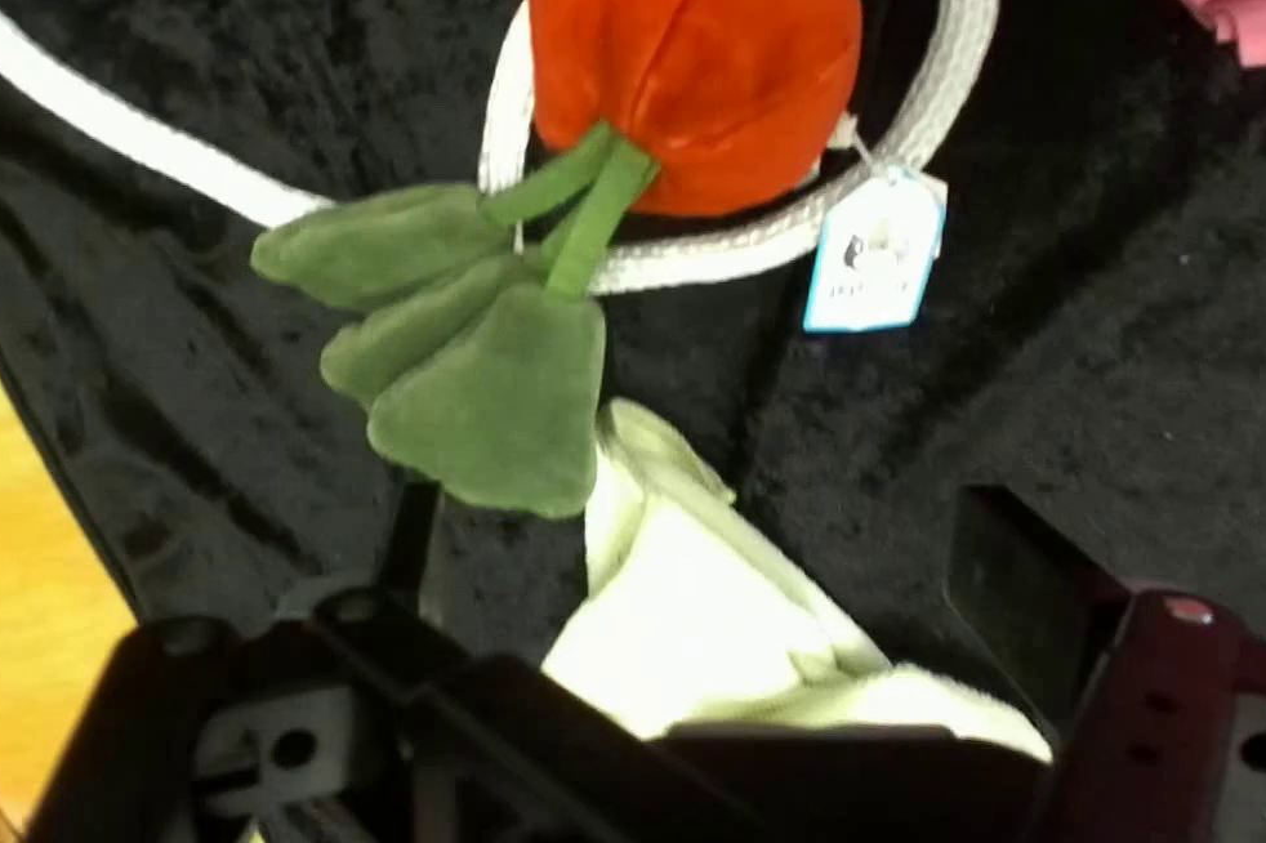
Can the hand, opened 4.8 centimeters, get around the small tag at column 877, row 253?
Yes
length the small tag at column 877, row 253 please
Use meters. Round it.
I'd guess 0.05 meters.
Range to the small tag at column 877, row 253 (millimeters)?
269 millimeters from the camera.
